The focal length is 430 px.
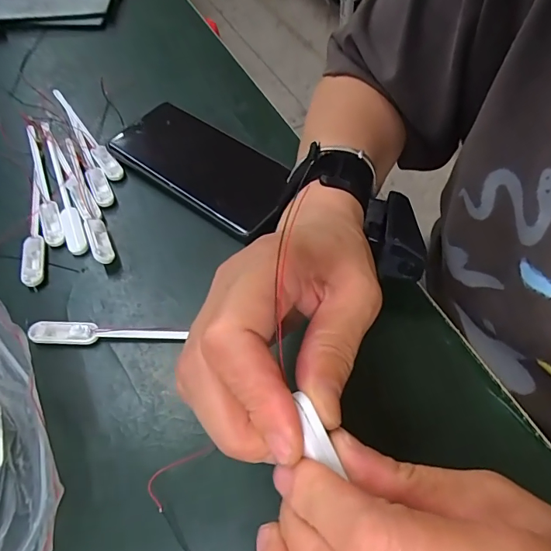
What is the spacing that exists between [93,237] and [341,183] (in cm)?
18.3

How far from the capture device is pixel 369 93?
32.2cm

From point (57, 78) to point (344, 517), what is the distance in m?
0.478

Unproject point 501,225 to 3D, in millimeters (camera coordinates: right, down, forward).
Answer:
(142, -31, 273)

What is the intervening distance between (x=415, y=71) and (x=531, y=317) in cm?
17.8

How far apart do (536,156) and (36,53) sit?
487 mm

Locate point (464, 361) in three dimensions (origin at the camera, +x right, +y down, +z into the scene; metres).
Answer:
(0.117, 0.053, 0.268)

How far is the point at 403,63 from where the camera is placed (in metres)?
0.293

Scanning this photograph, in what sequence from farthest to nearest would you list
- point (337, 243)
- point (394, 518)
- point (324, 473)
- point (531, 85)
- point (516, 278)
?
point (516, 278) > point (531, 85) > point (337, 243) > point (324, 473) > point (394, 518)

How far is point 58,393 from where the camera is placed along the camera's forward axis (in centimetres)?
27.3

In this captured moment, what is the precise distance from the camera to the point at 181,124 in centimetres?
37.9

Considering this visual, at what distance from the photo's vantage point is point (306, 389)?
152mm

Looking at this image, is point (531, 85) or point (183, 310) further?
point (183, 310)

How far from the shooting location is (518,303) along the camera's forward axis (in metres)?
0.285

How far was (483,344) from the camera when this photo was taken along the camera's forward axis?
34.7cm

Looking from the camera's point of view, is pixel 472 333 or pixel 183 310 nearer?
pixel 183 310

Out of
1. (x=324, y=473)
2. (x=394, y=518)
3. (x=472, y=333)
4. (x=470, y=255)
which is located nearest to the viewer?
(x=394, y=518)

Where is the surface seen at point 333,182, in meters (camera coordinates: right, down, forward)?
(0.033, -0.053, 0.248)

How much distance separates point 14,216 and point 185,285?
0.163 m

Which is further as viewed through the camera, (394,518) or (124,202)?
(124,202)

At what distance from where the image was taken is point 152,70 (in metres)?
0.423

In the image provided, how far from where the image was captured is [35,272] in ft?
1.017

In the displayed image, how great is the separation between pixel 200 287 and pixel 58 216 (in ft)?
0.441
